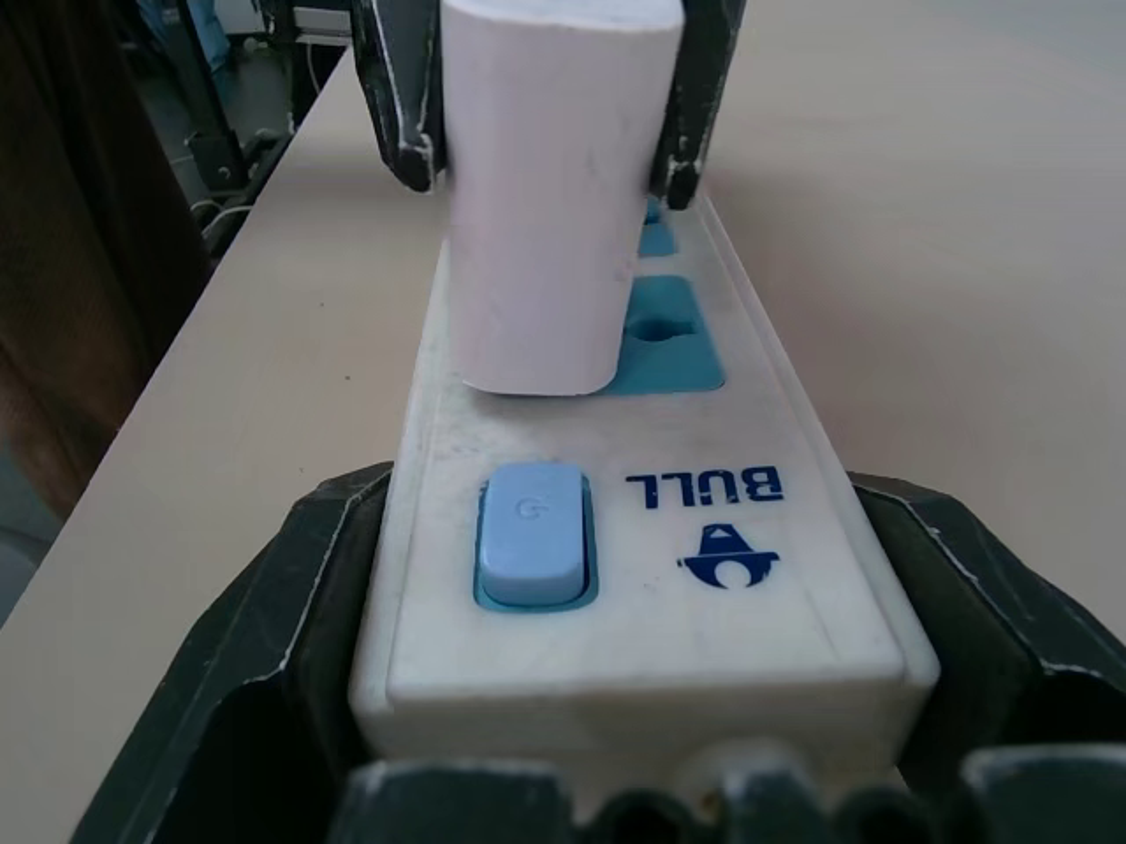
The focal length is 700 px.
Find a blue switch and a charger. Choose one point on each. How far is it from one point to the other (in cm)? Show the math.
Blue switch: at (533, 535), depth ≈ 7.2 cm
Charger: at (544, 194), depth ≈ 7.4 cm
Difference in the image plane ≈ 3.6 cm
Depth difference = 7.4 - 7.2 = 0.2 cm
Total distance = sqrt(difference in the image plane^2 + depth difference^2) = sqrt(3.6^2 + 0.2^2) = 3.6 cm
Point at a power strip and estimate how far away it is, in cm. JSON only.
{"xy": [792, 581], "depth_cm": 7.1}
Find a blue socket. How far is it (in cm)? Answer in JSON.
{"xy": [672, 334], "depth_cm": 10.6}
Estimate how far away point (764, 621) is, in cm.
6.8
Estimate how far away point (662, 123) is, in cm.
7.4
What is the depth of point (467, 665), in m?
0.065
